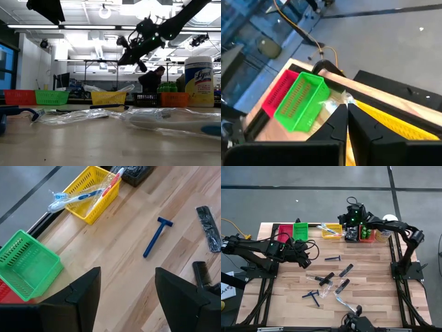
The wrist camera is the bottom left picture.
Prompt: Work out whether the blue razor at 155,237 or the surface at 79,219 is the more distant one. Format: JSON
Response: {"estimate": "surface at 79,219"}

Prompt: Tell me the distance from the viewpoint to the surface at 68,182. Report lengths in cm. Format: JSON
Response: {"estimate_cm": 168.6}

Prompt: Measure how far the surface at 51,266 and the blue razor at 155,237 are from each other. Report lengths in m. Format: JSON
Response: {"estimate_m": 0.274}

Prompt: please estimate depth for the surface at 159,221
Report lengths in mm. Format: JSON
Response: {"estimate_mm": 385}

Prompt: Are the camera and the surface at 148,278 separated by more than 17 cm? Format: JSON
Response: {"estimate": true}

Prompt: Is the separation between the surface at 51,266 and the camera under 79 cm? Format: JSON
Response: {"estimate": true}

